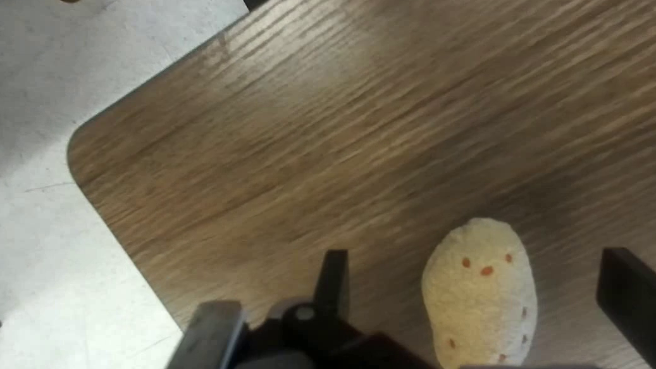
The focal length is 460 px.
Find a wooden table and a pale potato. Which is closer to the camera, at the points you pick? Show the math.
Wooden table: at (248, 193), depth ≈ 19.2 cm
Pale potato: at (480, 302), depth ≈ 15.9 cm
Comparison: 15.9 < 19.2
Closer to the camera: pale potato
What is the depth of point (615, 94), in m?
0.172
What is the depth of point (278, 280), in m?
0.201
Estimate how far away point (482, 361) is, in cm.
16.3
